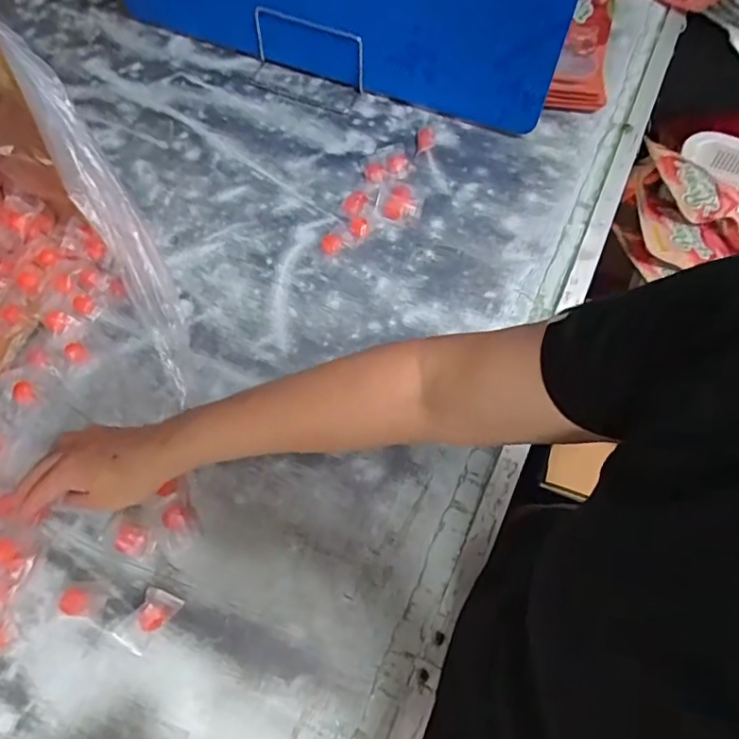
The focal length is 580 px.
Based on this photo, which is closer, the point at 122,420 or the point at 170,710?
the point at 170,710

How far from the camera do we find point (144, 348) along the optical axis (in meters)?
0.60

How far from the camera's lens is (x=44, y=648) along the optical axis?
1.607ft

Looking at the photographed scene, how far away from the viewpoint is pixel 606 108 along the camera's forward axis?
739 millimetres

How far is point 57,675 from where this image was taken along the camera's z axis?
48.4 cm

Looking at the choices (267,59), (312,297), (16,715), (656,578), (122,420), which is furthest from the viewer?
(267,59)

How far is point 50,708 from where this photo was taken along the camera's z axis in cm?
47.5

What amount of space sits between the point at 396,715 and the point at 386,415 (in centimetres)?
25.0

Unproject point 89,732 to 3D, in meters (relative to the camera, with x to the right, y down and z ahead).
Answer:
(-0.226, 0.293, 0.468)

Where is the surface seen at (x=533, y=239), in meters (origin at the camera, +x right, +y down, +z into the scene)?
(0.189, -0.150, 0.662)

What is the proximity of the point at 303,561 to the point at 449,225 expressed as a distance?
0.40 meters

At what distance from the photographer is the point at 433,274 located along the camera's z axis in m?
0.64

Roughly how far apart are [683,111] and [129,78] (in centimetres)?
81.1

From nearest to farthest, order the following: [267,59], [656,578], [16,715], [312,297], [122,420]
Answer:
[656,578] → [16,715] → [122,420] → [312,297] → [267,59]

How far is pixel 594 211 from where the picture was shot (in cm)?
68.6

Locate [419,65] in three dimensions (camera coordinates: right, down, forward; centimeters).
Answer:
(6.1, -37.4, 70.5)

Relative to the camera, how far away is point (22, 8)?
0.82 m

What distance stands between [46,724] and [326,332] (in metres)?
0.42

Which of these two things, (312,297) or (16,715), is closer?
(16,715)

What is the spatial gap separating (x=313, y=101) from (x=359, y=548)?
56.1 centimetres

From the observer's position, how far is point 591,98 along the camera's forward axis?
747mm

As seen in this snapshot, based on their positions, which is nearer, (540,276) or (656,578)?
(656,578)

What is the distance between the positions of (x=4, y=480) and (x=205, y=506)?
0.653ft
